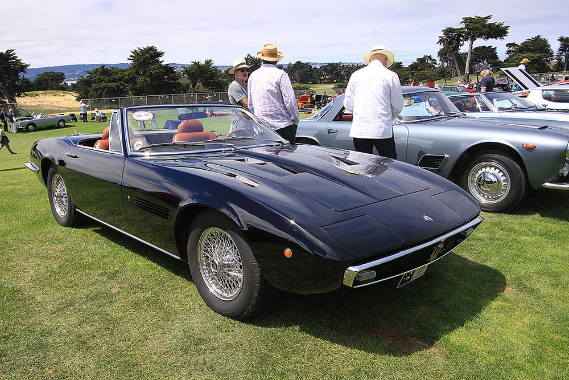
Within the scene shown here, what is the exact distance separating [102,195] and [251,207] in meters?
1.85

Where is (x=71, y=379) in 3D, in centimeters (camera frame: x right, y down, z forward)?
(-109, 97, 221)

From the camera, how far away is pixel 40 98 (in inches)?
2790

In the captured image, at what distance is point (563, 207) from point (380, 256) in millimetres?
4215

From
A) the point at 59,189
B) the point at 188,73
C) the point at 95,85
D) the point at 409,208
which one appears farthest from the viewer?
the point at 188,73

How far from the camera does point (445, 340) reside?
2473 mm

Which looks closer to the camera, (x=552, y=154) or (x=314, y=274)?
(x=314, y=274)

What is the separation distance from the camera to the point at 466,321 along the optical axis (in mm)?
2691

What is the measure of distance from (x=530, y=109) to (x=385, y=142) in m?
4.78

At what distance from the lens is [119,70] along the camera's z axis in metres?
68.1

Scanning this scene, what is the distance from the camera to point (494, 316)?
2.75 m

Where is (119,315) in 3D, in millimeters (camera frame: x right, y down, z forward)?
(-1085, 825, 2838)

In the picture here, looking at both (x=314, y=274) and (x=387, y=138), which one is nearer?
(x=314, y=274)

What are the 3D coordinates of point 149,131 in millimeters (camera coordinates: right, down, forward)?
(-1174, -504, 3756)

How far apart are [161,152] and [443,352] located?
2.45 metres

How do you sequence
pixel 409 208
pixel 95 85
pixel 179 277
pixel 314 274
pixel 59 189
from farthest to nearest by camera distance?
pixel 95 85
pixel 59 189
pixel 179 277
pixel 409 208
pixel 314 274

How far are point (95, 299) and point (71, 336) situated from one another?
0.49m

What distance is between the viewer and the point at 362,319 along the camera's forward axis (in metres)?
2.72

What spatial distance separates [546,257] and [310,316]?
7.57ft

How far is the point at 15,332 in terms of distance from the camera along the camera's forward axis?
8.65ft

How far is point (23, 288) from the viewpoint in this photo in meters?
3.25

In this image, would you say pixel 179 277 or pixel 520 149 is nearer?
pixel 179 277

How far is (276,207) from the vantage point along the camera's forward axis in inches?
93.8
